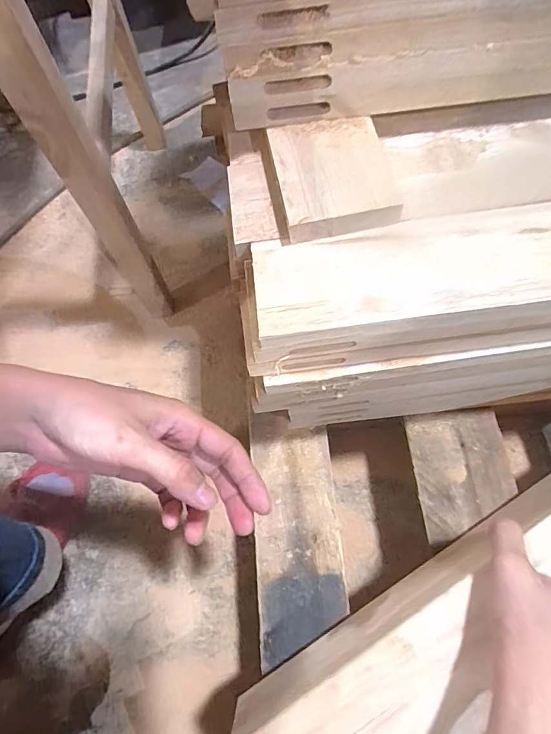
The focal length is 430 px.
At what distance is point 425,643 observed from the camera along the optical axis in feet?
0.940

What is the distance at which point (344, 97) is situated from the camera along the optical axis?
1.013 ft

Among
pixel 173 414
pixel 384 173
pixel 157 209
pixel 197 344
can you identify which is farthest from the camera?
pixel 157 209

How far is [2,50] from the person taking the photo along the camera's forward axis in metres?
0.304

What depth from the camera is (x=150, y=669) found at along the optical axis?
0.461 meters

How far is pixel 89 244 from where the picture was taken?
0.712m

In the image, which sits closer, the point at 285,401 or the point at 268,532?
the point at 285,401

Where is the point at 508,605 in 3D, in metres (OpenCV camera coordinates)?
(0.141, 0.144, 0.260)

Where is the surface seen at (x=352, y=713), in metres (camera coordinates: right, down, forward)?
(0.049, 0.222, 0.276)

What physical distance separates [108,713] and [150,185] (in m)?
0.756

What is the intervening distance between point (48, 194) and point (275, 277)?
26.24 inches

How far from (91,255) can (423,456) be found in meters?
0.591

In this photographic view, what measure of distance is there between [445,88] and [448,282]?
0.481 feet

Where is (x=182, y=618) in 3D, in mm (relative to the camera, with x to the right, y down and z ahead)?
(-103, 280, 478)

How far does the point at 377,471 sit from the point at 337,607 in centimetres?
18.5

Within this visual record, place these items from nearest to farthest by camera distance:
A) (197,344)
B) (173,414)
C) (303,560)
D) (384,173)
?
1. (173,414)
2. (384,173)
3. (303,560)
4. (197,344)

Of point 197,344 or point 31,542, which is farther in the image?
point 197,344

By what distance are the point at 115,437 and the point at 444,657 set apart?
0.256 metres

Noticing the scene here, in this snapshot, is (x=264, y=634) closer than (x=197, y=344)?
Yes

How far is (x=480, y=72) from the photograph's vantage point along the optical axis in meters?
0.301

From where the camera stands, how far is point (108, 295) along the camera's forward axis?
667 mm

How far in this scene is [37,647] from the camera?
1.571ft

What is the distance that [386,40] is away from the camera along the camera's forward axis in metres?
0.280
